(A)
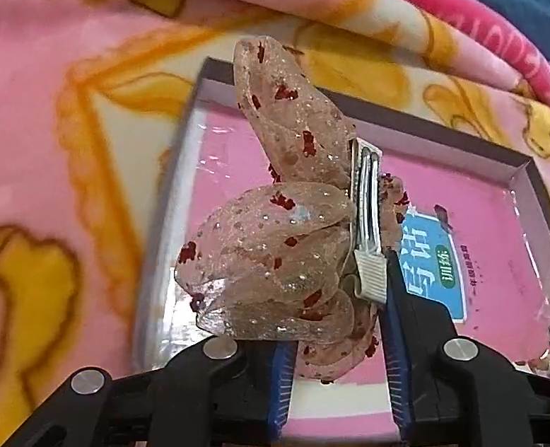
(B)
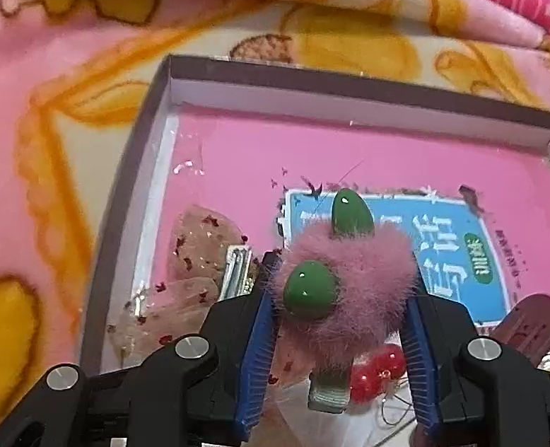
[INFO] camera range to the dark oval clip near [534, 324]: 19.6 centimeters.
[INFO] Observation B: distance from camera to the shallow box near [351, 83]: 26.5 centimeters.
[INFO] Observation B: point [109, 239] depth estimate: 18.0 centimeters.
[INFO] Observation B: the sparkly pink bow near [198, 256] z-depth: 18.9 centimeters.
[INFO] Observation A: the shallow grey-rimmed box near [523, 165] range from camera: 35.7 centimeters.
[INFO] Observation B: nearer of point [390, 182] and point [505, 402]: Point [505, 402].
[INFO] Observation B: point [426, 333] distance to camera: 8.4 centimeters.
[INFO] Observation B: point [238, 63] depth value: 25.2 centimeters.
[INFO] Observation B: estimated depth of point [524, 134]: 29.2 centimeters.
